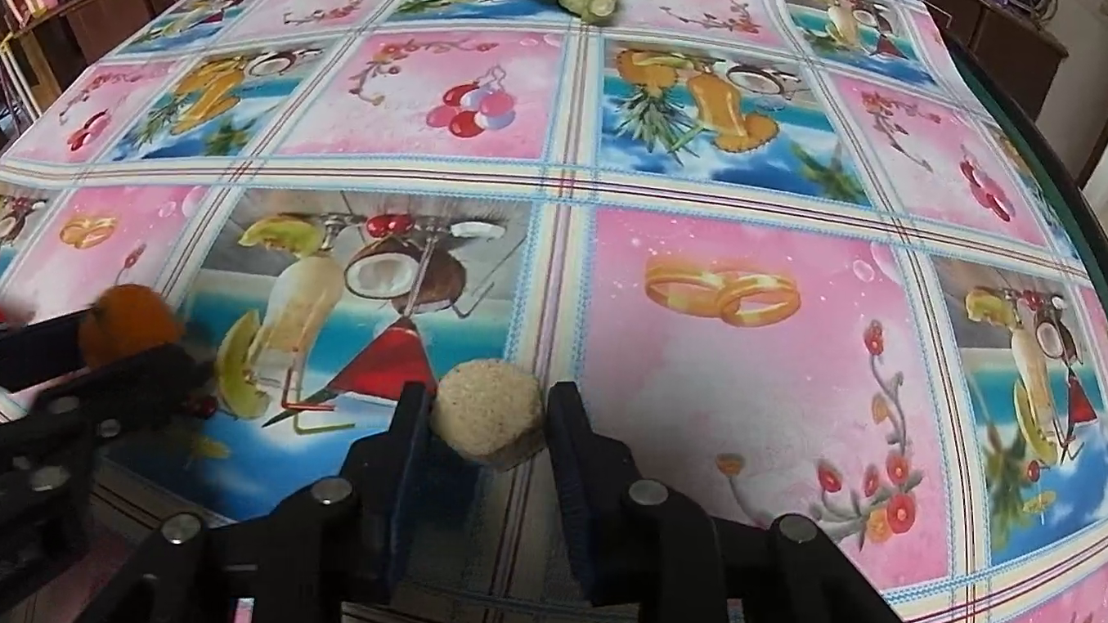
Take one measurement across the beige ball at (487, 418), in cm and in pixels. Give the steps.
True span ≈ 2.6 cm
Opposite edges: (487, 466), (489, 359)
Span in pixels = √((489 − 487)² + (466 − 359)²) = 107 px
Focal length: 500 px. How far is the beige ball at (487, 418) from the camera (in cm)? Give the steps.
Distance = focal length × true span ÷ span in pixels = 500 × 2.6 ÷ 107 = 12.1 cm
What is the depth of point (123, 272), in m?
0.18
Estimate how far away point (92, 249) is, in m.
0.19
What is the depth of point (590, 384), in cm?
13.2
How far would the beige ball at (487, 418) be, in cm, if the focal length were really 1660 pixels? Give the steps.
Distance = focal length × true span ÷ span in pixels = 1660 × 2.6 ÷ 107 = 40.3 cm
